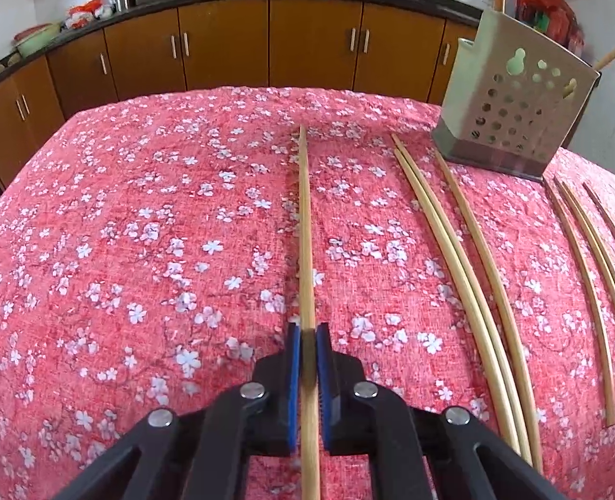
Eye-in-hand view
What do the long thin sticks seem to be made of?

They seem to be made of wood or bamboo.

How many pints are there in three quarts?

There are six pints in three quarts.

what is distance of the cloth at <114, 234> to the camera

From the lens, the cloth at <114, 234> is about 0.160 meters away.

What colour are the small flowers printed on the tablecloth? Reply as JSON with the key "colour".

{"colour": "white"}

Please determine how far apart the pale bamboo chopstick at <306, 234> and the cloth at <114, 234> are.

Measured point to point, the pale bamboo chopstick at <306, 234> and the cloth at <114, 234> are 0.121 meters apart.

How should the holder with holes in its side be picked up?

Grip it firmly by its sides and keep it upright so that nothing falls out.

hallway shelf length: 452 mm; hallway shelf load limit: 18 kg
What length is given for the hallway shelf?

452 mm

